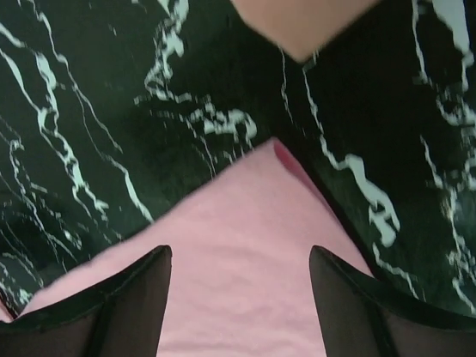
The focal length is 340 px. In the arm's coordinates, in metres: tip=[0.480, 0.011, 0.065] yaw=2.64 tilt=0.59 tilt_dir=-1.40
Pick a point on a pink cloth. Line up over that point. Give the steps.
Pink cloth: at (242, 345)
Where the gripper would land: (275, 208)
Error right in the image ≈ -0.024 m
Error up in the image ≈ -0.120 m
Image right, in the arm's axes = (cos(yaw), sin(yaw)) = (cos(2.64), sin(2.64)) = (-0.877, 0.481)
Image up, in the arm's axes = (-sin(yaw), cos(yaw)) = (-0.481, -0.877)
Move = error right × image right + error up × image up = -0.024 × (-0.877, 0.481) + (-0.120) × (-0.481, -0.877) = (0.079, 0.094) m
Target = tip + move = (0.480, 0.011) + (0.079, 0.094) = (0.559, 0.105) m
Distance to move = √(0.079² + 0.094²) = 0.123 m
Already lined up (within 0.02 m)? 0.123 ≥ 0.02, so no
